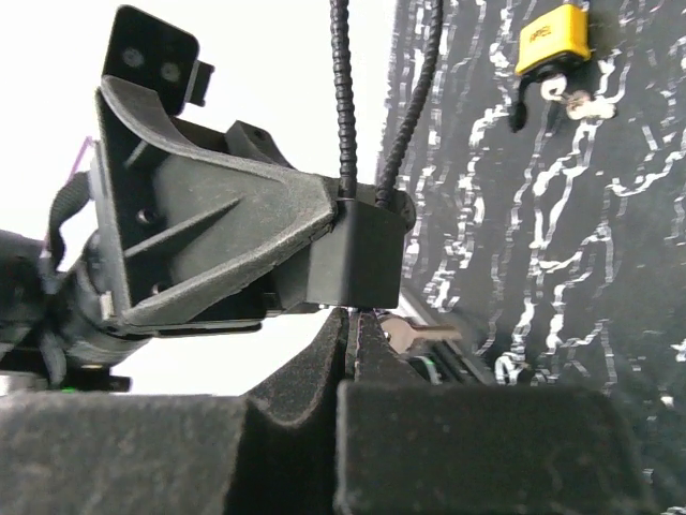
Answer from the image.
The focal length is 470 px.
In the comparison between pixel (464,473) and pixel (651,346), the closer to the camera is pixel (464,473).
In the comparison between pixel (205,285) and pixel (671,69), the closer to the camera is pixel (205,285).
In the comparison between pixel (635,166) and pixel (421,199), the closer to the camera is pixel (635,166).
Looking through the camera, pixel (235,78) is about 64 centimeters away.
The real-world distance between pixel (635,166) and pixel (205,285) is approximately 27 centimeters.
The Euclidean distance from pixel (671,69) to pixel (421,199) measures 32 centimeters.
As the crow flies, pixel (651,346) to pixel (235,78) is 58 centimeters.
